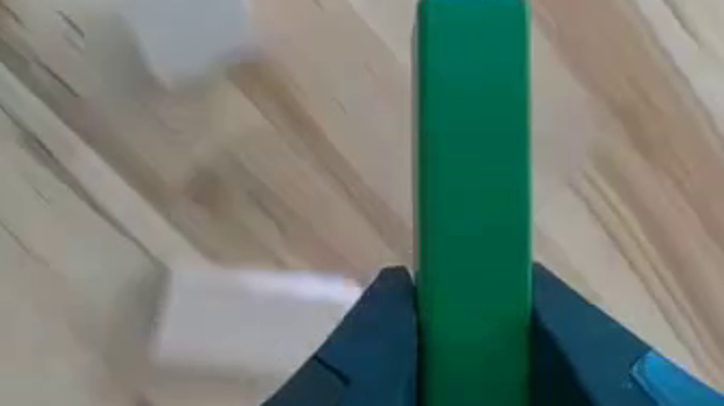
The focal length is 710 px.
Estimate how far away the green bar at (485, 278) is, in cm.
8.1
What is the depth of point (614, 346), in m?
0.077
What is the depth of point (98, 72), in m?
0.207
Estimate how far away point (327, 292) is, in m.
0.231
